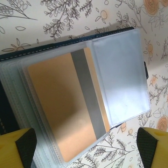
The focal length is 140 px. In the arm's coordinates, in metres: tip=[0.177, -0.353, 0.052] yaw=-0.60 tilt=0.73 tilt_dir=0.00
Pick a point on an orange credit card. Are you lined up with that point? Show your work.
Orange credit card: pixel (58, 108)
Going straight down, the gripper lands at: (68, 124)
Error right in the image: about -0.010 m
Error up in the image: about 0.014 m
Image right, in the arm's axes = (cos(yaw), sin(yaw)) = (cos(-0.60), sin(-0.60)) = (0.825, -0.565)
Image up, in the arm's axes = (-sin(yaw), cos(yaw)) = (0.565, 0.825)
Move = error right * image right + error up * image up = -0.010 * (0.825, -0.565) + 0.014 * (0.565, 0.825) = (0.000, 0.017) m
Goal = tip + move = (0.177, -0.353) + (0.000, 0.017) = (0.177, -0.336) m
Distance to move = sqrt(0.000^2 + 0.017^2) = 0.017 m
Lined up (within 0.02 m)? 0.017 < 0.02, so yes
